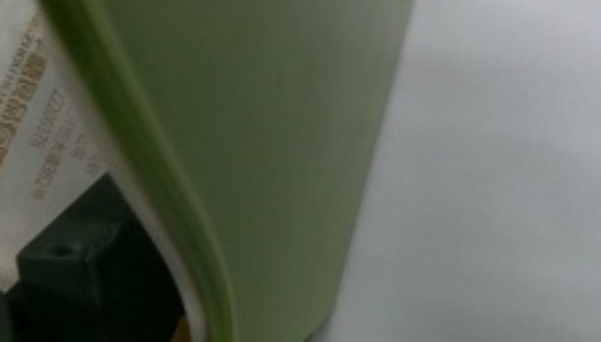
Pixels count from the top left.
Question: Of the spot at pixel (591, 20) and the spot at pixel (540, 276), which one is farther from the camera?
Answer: the spot at pixel (591, 20)

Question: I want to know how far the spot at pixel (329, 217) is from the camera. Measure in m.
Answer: roughly 0.098 meters

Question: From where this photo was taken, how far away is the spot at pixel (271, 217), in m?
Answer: roughly 0.076 meters

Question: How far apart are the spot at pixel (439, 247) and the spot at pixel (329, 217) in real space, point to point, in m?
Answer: roughly 0.054 meters

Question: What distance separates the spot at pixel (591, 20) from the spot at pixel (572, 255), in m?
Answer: roughly 0.079 meters

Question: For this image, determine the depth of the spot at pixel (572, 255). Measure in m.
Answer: roughly 0.136 meters

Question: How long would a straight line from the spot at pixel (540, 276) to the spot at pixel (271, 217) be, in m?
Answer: roughly 0.087 meters

